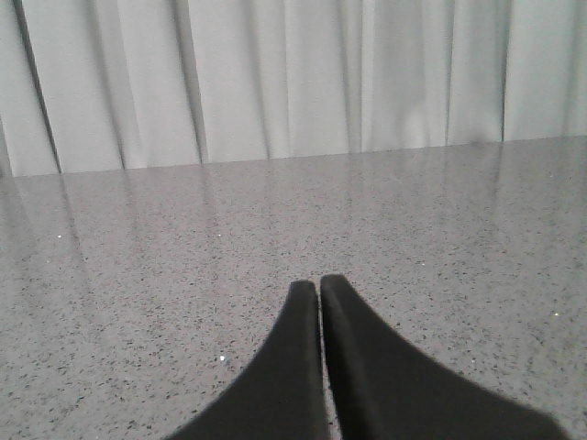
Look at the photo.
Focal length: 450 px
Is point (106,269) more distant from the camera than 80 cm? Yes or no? no
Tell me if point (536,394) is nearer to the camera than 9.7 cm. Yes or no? no
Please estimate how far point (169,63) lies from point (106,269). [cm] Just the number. 36.2
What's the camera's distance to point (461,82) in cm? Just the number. 72.1
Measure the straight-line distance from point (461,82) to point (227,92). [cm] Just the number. 36.8
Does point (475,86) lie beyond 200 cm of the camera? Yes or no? no
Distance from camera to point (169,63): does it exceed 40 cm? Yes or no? yes
